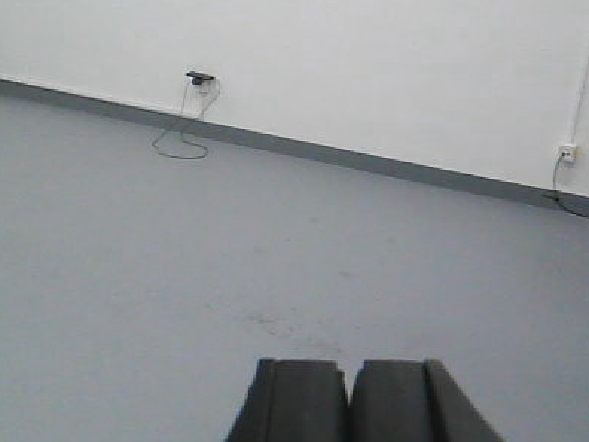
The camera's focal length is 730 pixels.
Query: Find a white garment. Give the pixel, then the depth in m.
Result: This image doesn't seem to have a white garment in it.
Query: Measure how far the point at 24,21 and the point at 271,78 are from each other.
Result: 1.71 m
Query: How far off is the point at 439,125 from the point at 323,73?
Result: 0.70 m
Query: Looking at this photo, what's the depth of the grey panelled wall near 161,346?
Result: I can't see the grey panelled wall here.
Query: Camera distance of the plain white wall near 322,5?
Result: 3.91 m
